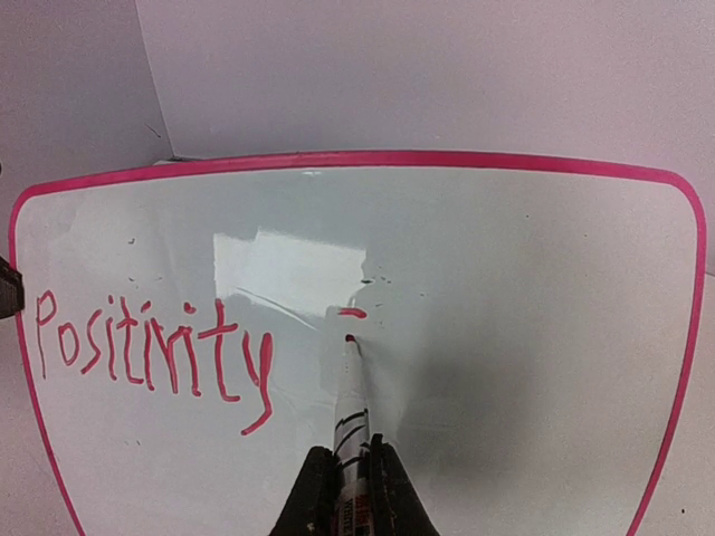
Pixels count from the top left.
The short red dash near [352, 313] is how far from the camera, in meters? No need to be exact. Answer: The short red dash near [352, 313] lies at roughly 0.14 m from the camera.
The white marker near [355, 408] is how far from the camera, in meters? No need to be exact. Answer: The white marker near [355, 408] lies at roughly 0.10 m from the camera.
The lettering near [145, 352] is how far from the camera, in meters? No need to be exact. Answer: The lettering near [145, 352] lies at roughly 0.15 m from the camera.
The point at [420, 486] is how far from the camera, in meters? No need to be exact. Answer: The point at [420, 486] lies at roughly 0.14 m from the camera.
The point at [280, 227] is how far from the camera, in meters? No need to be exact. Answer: The point at [280, 227] lies at roughly 0.14 m from the camera.
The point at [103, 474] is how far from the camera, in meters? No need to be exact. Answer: The point at [103, 474] lies at roughly 0.16 m from the camera.
